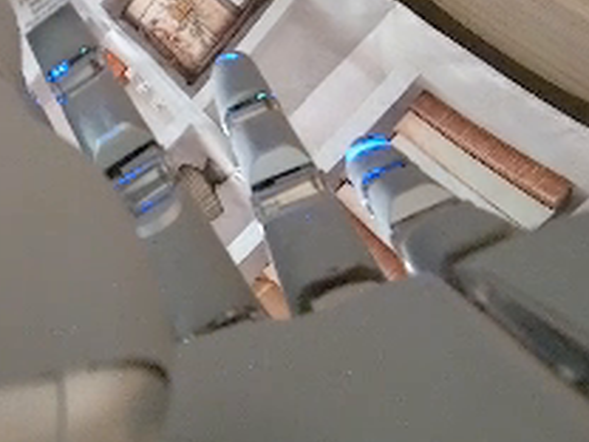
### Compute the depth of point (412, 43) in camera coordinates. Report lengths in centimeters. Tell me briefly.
About 59.4 cm.

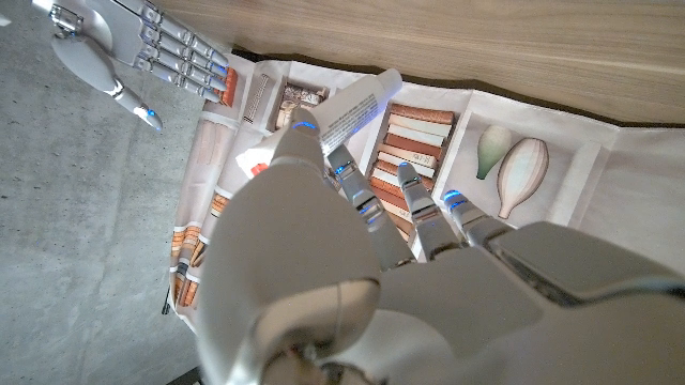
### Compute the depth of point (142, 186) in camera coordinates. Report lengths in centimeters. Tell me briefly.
About 84.6 cm.

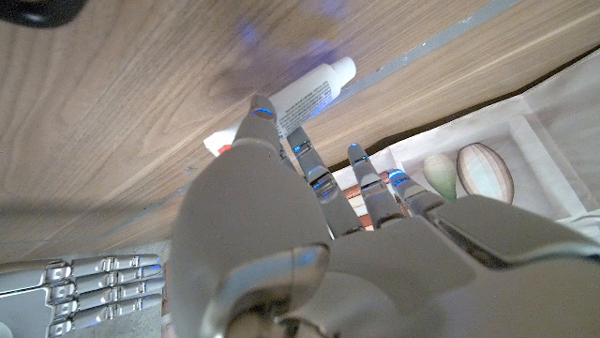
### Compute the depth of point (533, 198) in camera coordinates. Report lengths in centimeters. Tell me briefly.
About 30.1 cm.

